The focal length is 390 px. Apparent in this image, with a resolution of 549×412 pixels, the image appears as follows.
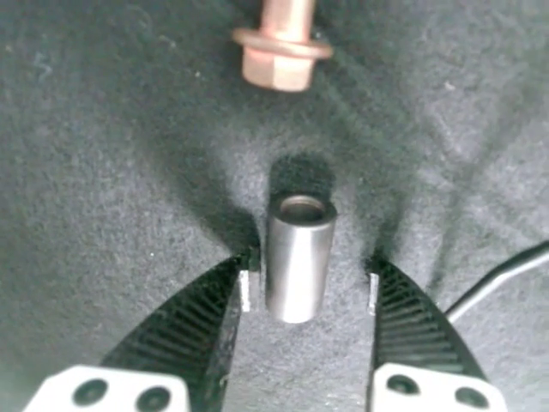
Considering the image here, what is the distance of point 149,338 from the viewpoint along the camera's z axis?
0.297 feet

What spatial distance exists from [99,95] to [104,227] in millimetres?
49

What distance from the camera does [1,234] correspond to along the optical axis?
0.146 metres

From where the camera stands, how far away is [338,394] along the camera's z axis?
0.602 ft

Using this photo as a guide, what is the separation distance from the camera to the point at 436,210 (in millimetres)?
126

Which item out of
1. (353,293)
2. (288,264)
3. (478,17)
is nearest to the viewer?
(478,17)

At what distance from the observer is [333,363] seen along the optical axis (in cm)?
17.1

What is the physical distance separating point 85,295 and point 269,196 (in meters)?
0.093

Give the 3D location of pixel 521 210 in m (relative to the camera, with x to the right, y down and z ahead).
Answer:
(0.076, 0.001, 0.124)

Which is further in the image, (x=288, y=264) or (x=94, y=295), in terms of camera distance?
(x=94, y=295)

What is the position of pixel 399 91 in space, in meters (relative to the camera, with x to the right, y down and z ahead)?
(0.032, -0.032, 0.107)

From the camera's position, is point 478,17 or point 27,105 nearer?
point 478,17

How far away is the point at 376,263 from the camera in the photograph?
137 millimetres

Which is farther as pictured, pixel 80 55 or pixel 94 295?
pixel 94 295

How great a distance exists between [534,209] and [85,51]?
5.62 inches

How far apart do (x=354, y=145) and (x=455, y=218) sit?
0.043 meters

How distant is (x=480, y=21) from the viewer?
3.81 inches

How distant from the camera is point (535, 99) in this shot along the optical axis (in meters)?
0.106

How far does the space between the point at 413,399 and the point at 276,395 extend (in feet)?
0.420

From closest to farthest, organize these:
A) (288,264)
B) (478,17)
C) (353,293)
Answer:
(478,17) < (288,264) < (353,293)

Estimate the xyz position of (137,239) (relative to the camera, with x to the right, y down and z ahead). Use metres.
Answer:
(-0.054, 0.012, 0.142)

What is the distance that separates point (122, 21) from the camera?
0.338ft
